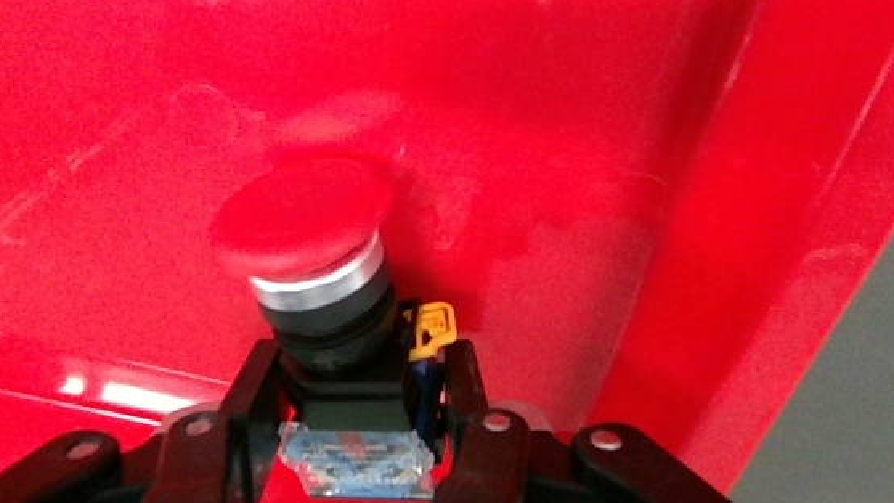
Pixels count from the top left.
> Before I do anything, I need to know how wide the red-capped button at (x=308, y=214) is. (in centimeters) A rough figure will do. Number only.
4
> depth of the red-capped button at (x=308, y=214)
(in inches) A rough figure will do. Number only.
5
